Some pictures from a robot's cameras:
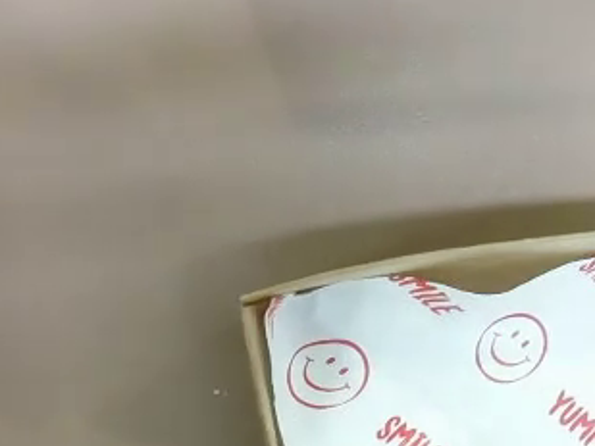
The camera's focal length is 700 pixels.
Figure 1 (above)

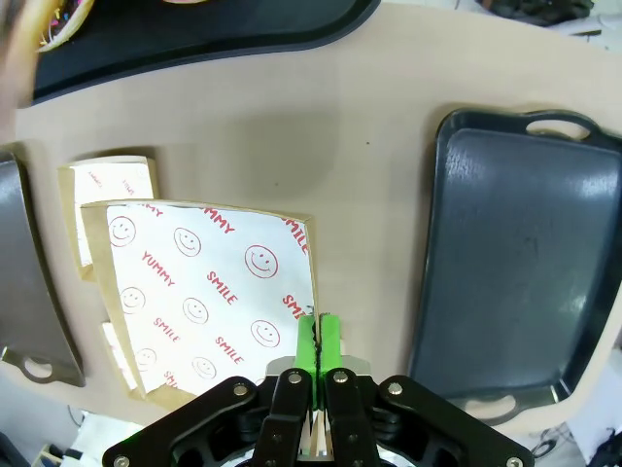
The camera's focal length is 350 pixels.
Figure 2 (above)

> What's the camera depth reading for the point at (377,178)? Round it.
Estimated at 33 cm.
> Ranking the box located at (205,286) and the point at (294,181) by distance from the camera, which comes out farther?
The point at (294,181) is the farther one.
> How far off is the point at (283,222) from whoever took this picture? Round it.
The camera is 15 cm from the point at (283,222).
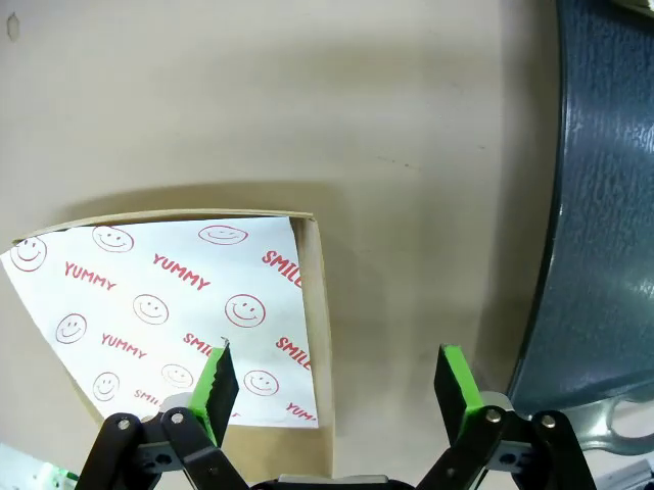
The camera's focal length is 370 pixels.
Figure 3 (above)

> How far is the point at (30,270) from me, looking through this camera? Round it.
It's about 12 cm away.
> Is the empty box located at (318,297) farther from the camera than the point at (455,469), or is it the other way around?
The empty box located at (318,297) sits farther back.
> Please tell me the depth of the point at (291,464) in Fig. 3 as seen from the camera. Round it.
That's 18 cm.
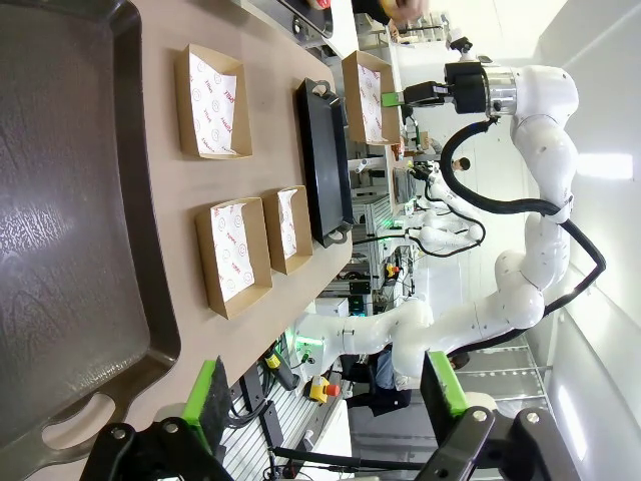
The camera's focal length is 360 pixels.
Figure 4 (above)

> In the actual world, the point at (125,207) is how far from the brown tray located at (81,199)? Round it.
About 5 cm apart.
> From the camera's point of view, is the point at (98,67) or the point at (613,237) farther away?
That's the point at (613,237).
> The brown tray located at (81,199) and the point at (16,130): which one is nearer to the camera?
Should be the point at (16,130).
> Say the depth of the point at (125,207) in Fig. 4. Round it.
About 32 cm.
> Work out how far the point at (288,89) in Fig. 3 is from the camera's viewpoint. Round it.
Approximately 12 cm.
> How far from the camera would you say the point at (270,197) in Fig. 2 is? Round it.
Depth: 35 cm.
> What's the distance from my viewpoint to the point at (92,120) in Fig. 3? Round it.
Somewhere near 13 cm.
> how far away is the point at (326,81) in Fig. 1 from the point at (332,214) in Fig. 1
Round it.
About 3 cm.
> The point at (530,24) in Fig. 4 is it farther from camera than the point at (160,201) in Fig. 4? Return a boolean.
true
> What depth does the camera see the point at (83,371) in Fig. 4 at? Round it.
About 26 cm from the camera.
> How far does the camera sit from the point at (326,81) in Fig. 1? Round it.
14 cm from the camera.
